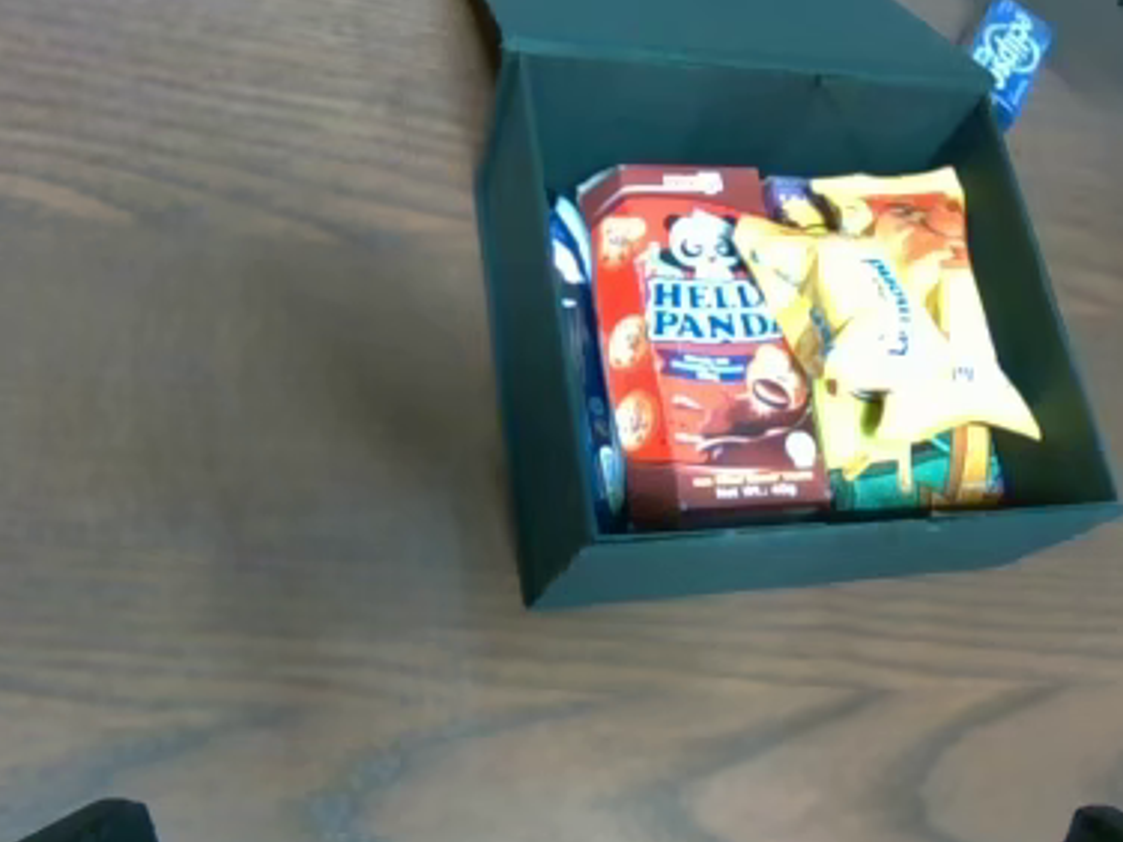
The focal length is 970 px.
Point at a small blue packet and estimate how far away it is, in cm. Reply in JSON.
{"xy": [1013, 37], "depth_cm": 49.1}
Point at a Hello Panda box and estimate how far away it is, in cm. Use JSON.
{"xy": [715, 431], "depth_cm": 34.1}
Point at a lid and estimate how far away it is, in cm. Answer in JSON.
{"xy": [813, 22], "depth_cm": 39.9}
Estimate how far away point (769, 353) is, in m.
0.355
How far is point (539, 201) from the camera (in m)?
0.314
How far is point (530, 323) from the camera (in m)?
0.331
